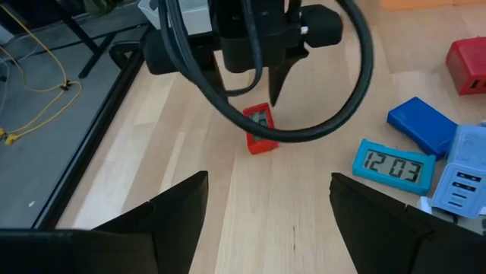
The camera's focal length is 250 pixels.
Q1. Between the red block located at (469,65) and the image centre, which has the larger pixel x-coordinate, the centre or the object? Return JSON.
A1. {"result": "the object"}

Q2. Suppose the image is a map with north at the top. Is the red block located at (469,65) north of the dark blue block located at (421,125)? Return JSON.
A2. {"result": "yes"}

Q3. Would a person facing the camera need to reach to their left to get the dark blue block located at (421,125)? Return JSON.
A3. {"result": "yes"}

